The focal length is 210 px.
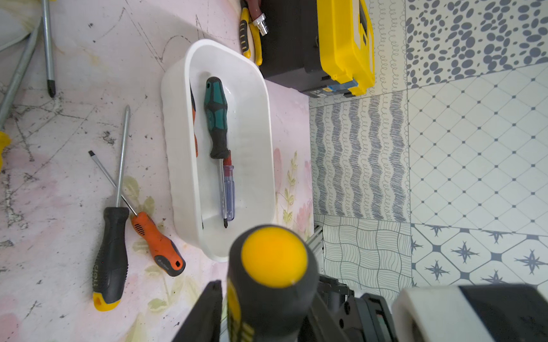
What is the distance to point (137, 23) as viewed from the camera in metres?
0.23

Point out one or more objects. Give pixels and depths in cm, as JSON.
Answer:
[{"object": "yellow end cap", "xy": [273, 256], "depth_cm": 6.0}, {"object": "green-black screwdriver", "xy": [216, 118], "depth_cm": 29.5}, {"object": "black screwdriver", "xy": [110, 250], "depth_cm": 18.6}]

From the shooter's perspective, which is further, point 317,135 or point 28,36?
point 317,135

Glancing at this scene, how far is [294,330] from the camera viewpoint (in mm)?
65

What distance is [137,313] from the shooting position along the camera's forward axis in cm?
22.5

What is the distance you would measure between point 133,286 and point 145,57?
242 mm

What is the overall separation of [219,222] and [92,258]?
164 mm

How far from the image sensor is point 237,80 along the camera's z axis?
332 millimetres

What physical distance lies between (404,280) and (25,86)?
0.86 meters

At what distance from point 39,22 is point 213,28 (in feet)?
0.72

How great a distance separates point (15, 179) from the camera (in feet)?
0.48

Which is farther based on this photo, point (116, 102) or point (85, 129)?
point (116, 102)

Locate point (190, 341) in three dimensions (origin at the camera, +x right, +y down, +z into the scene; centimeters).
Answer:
(-2.3, 4.3, 5.6)

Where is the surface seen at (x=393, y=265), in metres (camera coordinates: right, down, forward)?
(0.362, 0.272, 0.685)

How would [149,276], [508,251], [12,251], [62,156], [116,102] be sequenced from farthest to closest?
1. [508,251]
2. [149,276]
3. [116,102]
4. [62,156]
5. [12,251]

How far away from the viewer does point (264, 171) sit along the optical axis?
0.36 m

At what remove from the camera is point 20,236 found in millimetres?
150

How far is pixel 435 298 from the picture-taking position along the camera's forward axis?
0.287 feet
